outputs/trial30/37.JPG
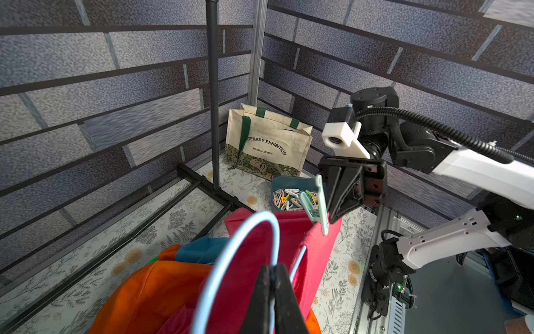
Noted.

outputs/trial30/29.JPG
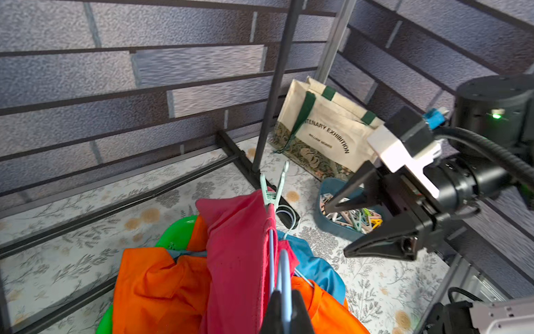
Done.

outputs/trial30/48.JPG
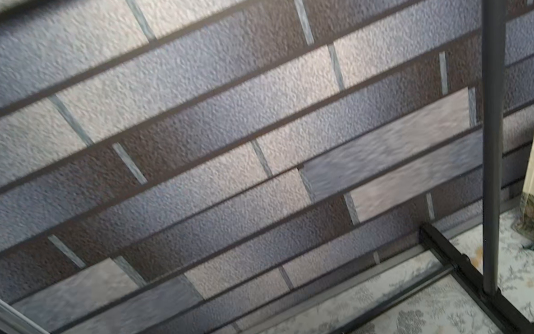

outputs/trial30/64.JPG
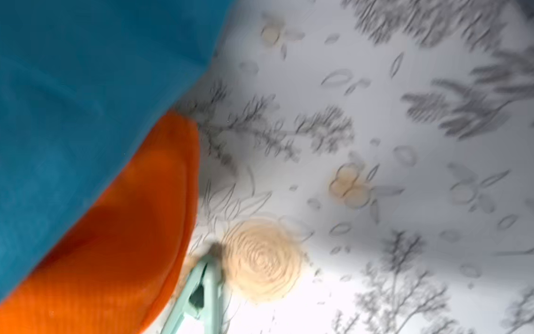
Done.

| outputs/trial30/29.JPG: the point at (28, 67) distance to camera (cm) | 42.9 |
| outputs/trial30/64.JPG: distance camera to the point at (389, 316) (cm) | 14.2 |
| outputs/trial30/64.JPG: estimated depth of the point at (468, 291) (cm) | 13.5 |
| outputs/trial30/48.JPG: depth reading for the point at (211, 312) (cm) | 67.3 |
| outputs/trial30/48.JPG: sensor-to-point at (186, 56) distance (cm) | 45.8 |
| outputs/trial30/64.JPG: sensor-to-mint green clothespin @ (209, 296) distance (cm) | 14.4 |
